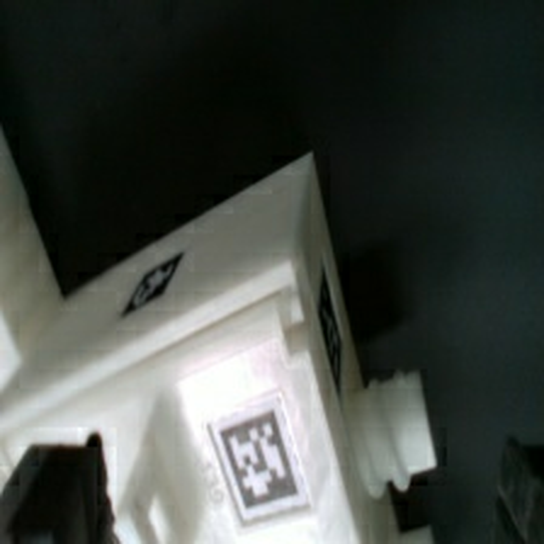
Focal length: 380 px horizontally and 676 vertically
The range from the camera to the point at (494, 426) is 0.17 m.
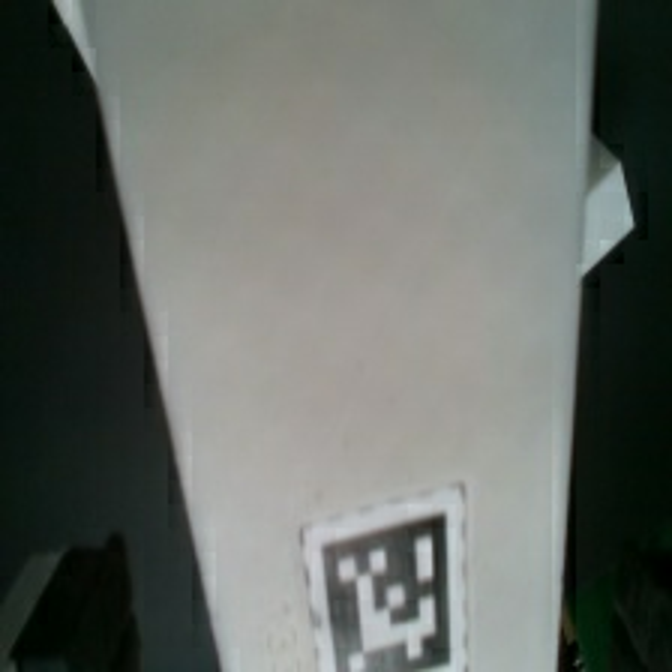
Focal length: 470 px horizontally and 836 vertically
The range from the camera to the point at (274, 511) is 0.07 m.
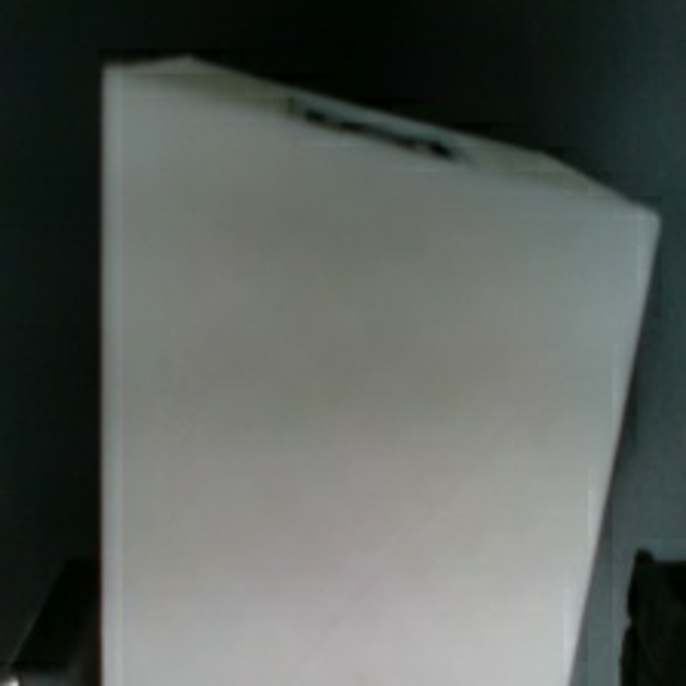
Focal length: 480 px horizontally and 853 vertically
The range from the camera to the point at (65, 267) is 0.08 m.
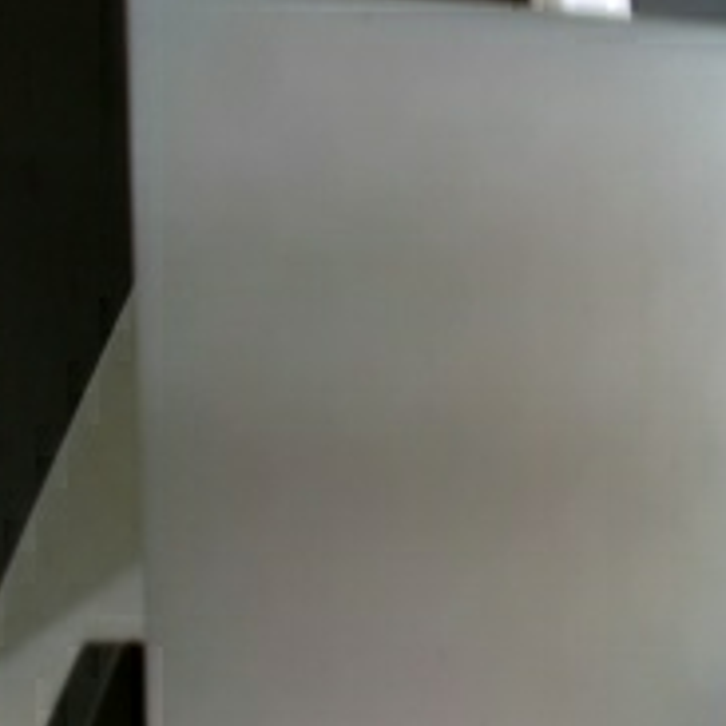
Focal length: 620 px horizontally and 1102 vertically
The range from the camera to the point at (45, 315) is 0.22 m.
